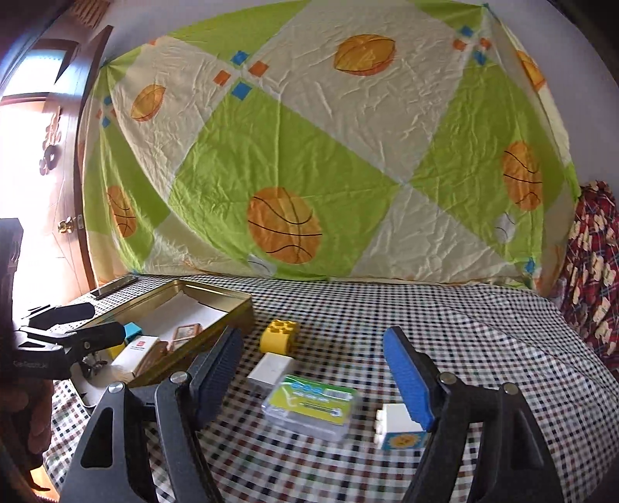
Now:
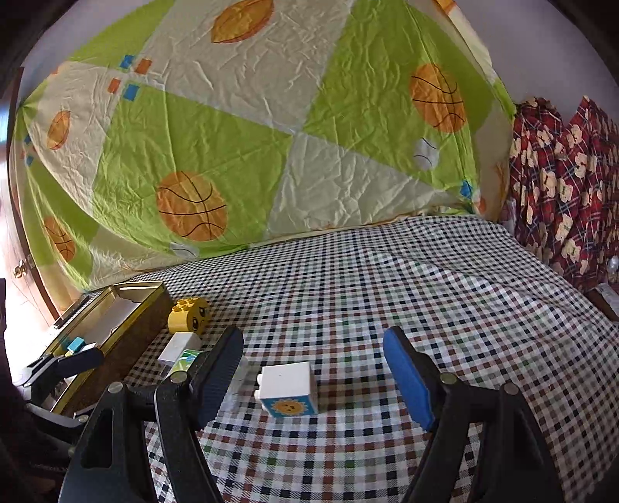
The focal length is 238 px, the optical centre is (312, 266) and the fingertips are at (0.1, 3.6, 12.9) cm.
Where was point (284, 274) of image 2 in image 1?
[372, 316]
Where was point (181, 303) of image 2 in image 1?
[277, 324]
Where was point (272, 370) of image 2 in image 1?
[390, 408]
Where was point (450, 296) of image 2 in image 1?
[515, 361]
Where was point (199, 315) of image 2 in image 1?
[293, 340]
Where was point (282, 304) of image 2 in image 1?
[377, 346]
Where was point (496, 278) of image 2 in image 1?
[549, 350]
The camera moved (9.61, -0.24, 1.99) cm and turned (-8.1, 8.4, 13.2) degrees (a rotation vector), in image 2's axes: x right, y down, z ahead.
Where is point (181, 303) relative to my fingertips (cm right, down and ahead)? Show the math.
Same point in image 1: (277, 324)
Lens distortion: too large to triangulate
Depth: about 27.2 cm
Right of the camera: about -17.0 cm
Down from the camera: about 4.8 cm
Offset = (right, down, depth) - fingertips = (-17.0, 4.8, 27.2) - (0.1, 3.6, 12.9) = (-17.1, 1.2, 14.3) cm
Between the fingers? no
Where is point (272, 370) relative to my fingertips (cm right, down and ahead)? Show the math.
Same point in image 1: (390, 408)
Lens distortion: too large to triangulate
Depth: about 16.9 cm
Right of the camera: about -3.1 cm
Down from the camera: about 8.0 cm
Offset = (right, down, depth) - fingertips = (-3.1, 8.0, 16.9) - (0.1, 3.6, 12.9) = (-3.2, 4.4, 4.0) cm
Between the fingers? no
